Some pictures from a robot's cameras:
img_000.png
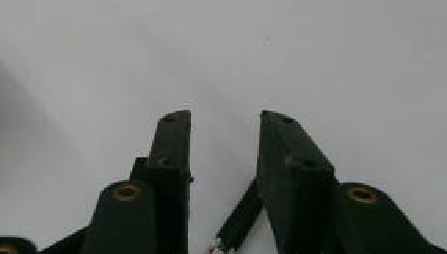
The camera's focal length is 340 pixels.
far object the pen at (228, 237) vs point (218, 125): point (218, 125)
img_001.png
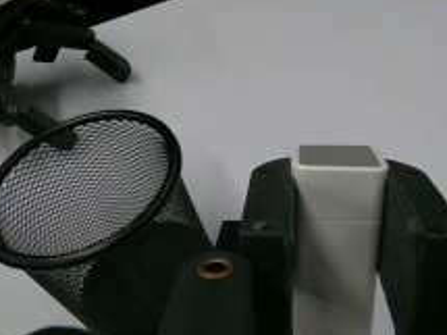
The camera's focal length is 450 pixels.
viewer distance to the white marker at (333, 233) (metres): 0.092
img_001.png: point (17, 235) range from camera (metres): 0.223
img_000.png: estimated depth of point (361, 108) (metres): 0.198
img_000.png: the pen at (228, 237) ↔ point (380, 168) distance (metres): 0.087
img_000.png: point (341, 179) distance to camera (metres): 0.181
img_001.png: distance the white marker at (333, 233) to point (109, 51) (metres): 0.370
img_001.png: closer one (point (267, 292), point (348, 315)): point (267, 292)
